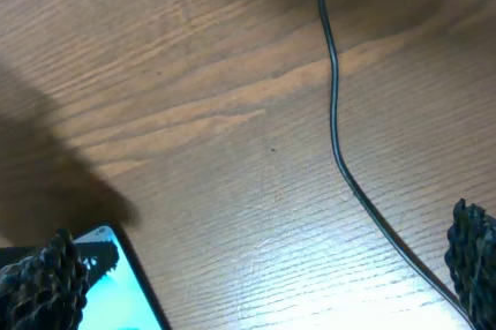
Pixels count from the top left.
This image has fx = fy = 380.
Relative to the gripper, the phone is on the left.
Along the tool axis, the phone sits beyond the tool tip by 139 mm.
